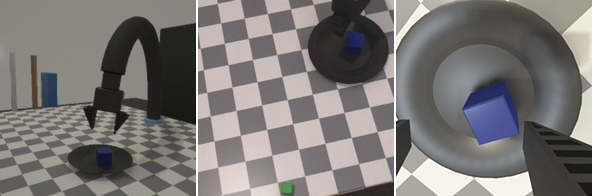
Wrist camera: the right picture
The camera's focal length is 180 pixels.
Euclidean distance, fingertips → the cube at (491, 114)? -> 0.051 meters.
